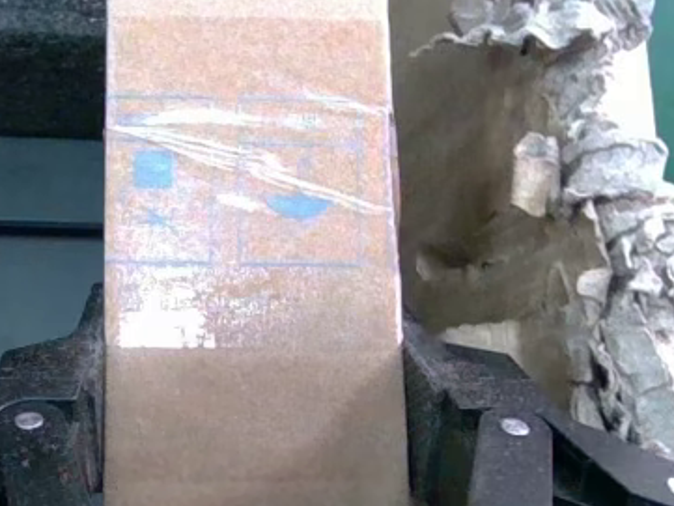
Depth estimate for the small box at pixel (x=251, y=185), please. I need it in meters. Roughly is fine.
0.15 meters
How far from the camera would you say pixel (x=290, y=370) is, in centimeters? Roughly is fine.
14 centimeters
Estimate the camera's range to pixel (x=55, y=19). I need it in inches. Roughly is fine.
12 inches
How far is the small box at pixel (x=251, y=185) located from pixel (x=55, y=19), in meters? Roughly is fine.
0.19 meters
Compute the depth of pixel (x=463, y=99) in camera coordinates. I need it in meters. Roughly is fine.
0.20 meters
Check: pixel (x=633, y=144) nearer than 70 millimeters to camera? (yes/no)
no
